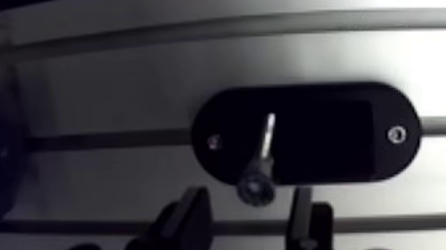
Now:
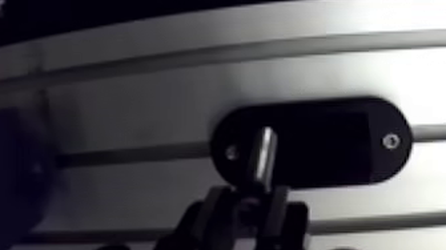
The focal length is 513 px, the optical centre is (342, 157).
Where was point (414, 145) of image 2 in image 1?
[423, 140]
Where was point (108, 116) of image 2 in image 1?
[81, 96]
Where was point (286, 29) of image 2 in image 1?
[284, 3]
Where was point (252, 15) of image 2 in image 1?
out of view
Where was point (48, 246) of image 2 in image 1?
[20, 235]
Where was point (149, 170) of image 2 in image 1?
[126, 158]
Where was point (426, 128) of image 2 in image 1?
[438, 120]
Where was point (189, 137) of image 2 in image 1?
[168, 123]
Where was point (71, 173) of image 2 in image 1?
[42, 158]
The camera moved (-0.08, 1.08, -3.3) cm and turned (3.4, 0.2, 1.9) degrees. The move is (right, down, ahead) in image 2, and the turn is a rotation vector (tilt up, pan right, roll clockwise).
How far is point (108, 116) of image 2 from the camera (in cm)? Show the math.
Match in image 1: (81, 96)
Lens distortion: too large to triangulate
Depth by eye ≈ 26.5 cm
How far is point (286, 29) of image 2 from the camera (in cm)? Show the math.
Match in image 1: (284, 3)
Lens distortion: too large to triangulate
Depth by eye ≈ 25.2 cm
